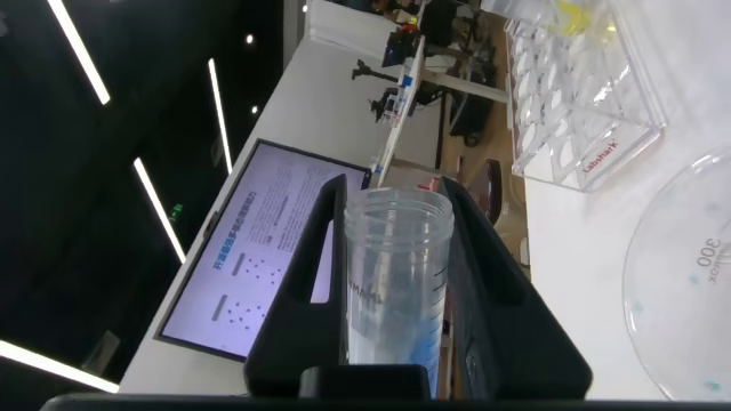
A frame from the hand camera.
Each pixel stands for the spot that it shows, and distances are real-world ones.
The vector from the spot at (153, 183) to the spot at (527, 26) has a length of 4.7 m.
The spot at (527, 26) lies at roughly 0.4 m from the camera.
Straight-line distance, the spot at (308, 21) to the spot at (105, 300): 4.1 m.
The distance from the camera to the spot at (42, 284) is 3.3 m.
